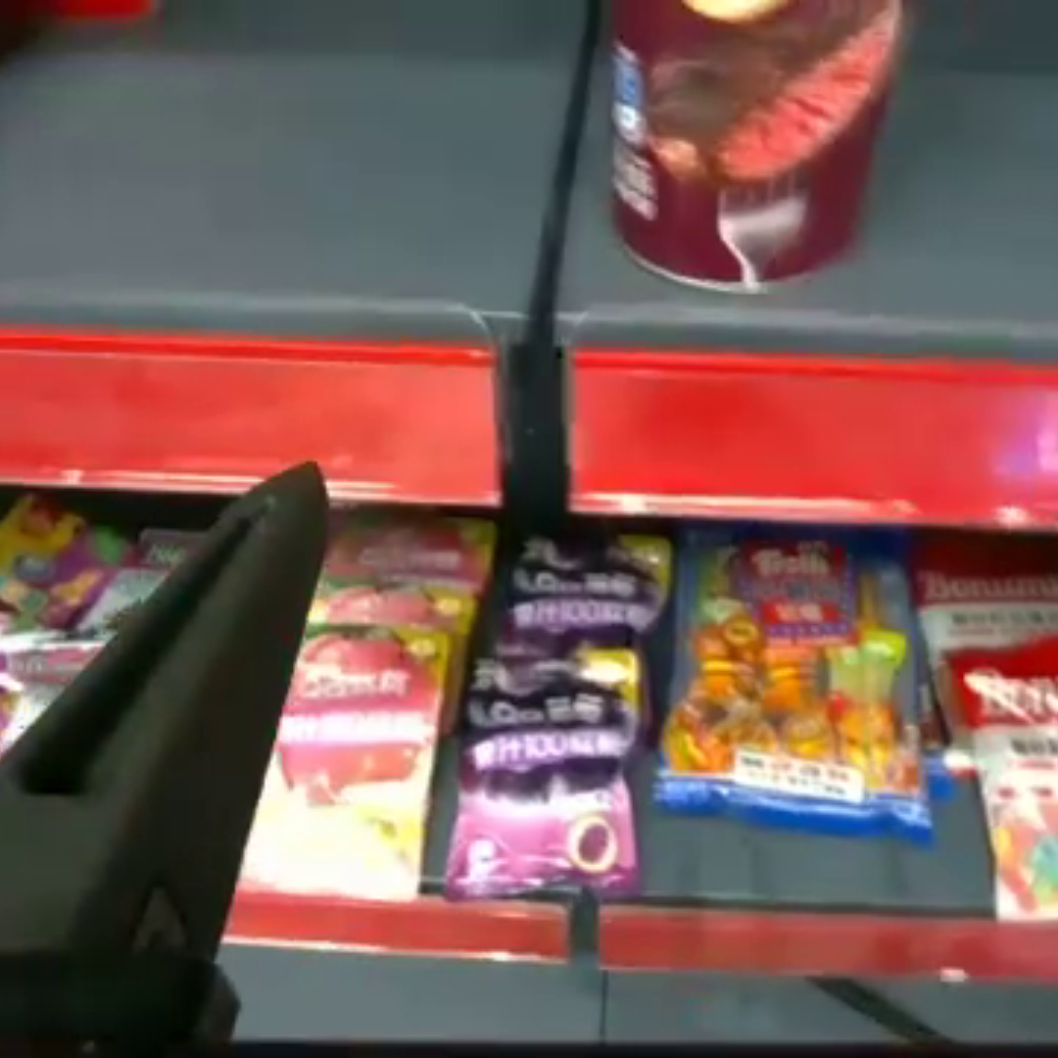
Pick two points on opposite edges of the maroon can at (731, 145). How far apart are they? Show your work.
Real size: about 6.0 cm
Endpoints: (612, 145), (871, 145)
Apparent size = 871 - 612 = 259 px
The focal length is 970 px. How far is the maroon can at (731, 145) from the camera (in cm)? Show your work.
Distance from the camera = focal length * real size / apparent size = 970 * 6.0 / 259 = 22.5 cm
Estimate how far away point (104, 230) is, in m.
0.26
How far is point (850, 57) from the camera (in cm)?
20.3
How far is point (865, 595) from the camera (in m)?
0.65
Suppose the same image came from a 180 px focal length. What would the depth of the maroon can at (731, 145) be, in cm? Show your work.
Distance from the camera = focal length * real size / apparent size = 180 * 6.0 / 259 = 4.2 cm
